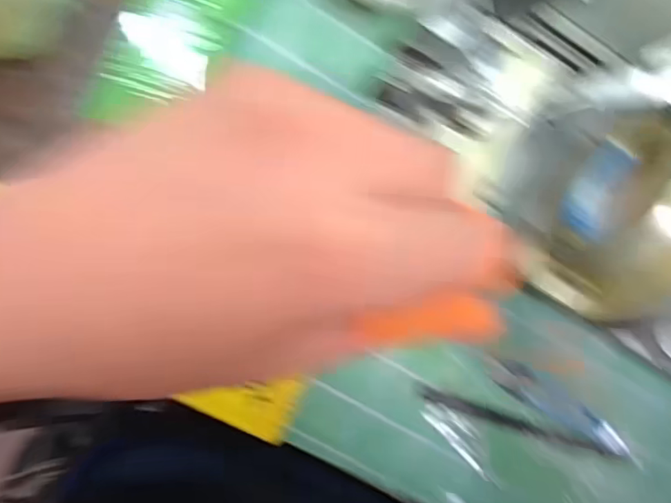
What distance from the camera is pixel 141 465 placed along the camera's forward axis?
43.7cm

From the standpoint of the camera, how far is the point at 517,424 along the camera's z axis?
0.425 meters

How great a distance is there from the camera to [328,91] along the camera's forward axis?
1.254ft

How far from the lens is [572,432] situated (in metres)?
0.430

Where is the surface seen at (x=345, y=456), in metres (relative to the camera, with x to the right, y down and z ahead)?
(0.007, 0.150, 0.397)

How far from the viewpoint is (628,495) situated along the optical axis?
0.431m

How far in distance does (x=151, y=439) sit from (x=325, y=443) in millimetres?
155

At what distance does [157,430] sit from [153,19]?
1.044ft

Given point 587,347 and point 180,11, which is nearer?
point 180,11

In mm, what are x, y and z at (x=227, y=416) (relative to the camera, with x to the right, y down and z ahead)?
(-72, 110, 357)

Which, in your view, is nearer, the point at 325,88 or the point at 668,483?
the point at 325,88

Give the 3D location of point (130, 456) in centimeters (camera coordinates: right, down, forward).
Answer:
(-16.9, 16.9, 43.6)

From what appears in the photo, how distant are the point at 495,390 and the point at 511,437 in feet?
0.127

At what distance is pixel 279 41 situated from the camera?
0.376m

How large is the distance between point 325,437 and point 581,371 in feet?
0.669

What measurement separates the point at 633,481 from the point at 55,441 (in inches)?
17.55

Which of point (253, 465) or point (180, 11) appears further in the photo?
point (253, 465)

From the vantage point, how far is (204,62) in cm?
37.6

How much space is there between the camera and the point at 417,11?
369mm

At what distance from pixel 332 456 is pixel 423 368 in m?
0.093

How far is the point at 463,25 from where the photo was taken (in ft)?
1.183
